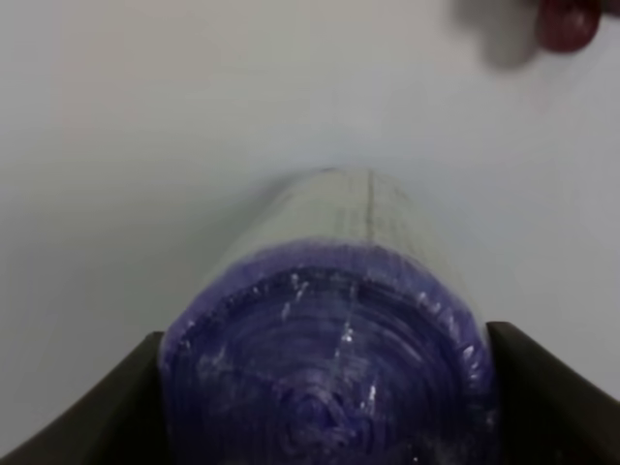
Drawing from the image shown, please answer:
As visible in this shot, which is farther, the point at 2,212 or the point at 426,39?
the point at 2,212

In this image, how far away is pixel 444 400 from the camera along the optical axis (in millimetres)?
91

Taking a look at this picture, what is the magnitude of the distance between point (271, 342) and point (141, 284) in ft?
0.532

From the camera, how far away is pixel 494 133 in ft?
0.702

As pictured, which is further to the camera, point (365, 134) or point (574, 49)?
point (365, 134)

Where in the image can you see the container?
(329,292)

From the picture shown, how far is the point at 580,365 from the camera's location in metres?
0.234

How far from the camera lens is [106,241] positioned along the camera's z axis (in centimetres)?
23.9

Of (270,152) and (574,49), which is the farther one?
(270,152)

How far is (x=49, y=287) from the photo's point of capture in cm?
24.7

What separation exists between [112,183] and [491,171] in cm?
14.4

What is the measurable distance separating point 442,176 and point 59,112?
146 millimetres

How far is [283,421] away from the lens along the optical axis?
0.306 feet

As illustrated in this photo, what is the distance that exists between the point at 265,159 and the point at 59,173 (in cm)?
8.2

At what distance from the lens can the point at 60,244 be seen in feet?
0.793

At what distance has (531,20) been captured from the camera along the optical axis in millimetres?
202

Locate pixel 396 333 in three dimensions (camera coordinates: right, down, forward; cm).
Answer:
(1.3, 1.6, 9.3)

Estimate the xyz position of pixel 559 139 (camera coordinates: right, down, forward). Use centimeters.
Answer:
(8.8, -3.4, 21.3)

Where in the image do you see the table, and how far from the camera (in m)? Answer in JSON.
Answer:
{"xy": [146, 145], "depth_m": 0.227}
